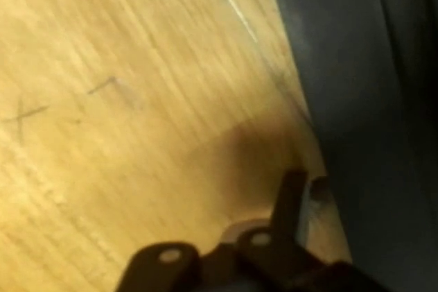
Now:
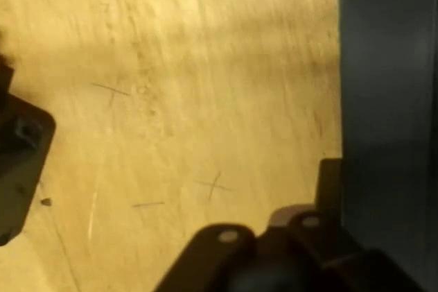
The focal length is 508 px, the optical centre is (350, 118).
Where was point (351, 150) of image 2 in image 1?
moved
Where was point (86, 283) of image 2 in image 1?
out of view
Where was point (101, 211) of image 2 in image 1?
out of view
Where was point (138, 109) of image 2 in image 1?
out of view
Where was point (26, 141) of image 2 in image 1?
out of view
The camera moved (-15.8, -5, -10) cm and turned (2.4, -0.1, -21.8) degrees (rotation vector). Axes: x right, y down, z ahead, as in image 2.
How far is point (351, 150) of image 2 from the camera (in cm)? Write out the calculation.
Same point in image 1: it moved, so can't triangulate
Depth ≈ 14.5 cm
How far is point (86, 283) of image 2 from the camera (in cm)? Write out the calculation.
Same point in image 1: out of view, so can't triangulate
Depth ≈ 28.3 cm
